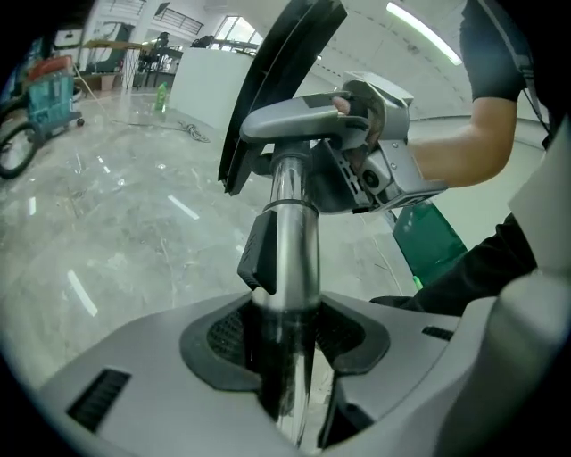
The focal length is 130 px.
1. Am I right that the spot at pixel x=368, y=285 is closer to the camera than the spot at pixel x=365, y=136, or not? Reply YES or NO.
NO
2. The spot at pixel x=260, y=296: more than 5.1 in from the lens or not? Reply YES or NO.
NO
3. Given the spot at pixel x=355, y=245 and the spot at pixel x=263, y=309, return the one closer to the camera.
the spot at pixel x=263, y=309
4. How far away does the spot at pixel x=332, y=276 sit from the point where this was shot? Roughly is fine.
about 16 in
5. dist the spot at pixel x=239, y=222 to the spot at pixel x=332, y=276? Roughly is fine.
about 13 in
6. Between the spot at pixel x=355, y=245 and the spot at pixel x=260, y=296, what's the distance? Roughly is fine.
about 26 in
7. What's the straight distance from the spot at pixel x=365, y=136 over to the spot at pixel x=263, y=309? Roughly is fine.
about 7 in
